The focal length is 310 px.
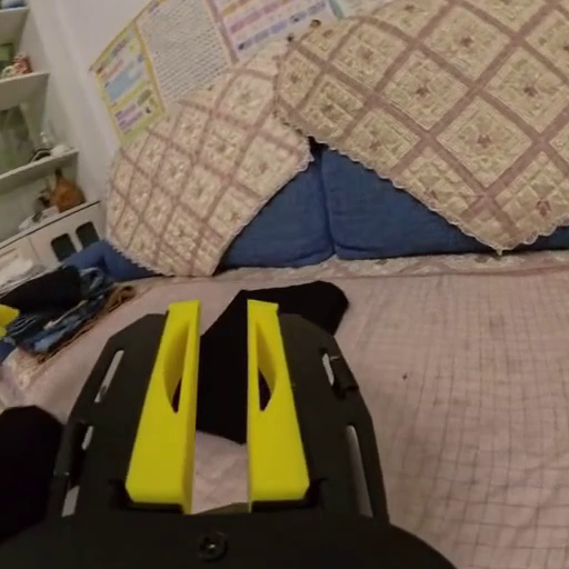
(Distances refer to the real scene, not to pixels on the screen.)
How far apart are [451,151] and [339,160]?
28.2 cm

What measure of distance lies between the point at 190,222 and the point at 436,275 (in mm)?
759

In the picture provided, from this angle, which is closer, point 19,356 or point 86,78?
point 19,356

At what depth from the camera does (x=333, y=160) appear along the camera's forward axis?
2.594ft

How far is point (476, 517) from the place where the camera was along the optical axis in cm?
21.8

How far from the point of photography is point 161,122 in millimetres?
1088

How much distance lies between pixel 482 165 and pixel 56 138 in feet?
8.06

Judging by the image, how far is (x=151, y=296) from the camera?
1045mm

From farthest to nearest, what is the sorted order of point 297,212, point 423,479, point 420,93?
point 297,212 → point 420,93 → point 423,479

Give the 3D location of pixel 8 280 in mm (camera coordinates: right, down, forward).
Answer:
(-1242, -40, 1058)

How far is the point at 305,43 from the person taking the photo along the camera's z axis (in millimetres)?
790

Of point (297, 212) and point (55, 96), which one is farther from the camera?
point (55, 96)

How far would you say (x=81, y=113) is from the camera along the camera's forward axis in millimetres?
1641

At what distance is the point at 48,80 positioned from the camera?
149.6 centimetres

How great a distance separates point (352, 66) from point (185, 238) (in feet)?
2.42

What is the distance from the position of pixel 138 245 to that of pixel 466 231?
3.711 feet

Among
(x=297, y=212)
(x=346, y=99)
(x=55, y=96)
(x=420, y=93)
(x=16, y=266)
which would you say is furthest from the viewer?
(x=55, y=96)

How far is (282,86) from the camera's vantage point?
32.75 inches

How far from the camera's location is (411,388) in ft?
1.29

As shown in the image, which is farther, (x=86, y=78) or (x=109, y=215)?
(x=86, y=78)

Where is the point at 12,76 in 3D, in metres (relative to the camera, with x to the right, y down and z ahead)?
(-1.722, -1.469, 1.295)

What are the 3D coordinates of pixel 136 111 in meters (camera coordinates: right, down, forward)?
(-0.840, -1.054, 1.573)

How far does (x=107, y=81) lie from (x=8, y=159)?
1.11 metres
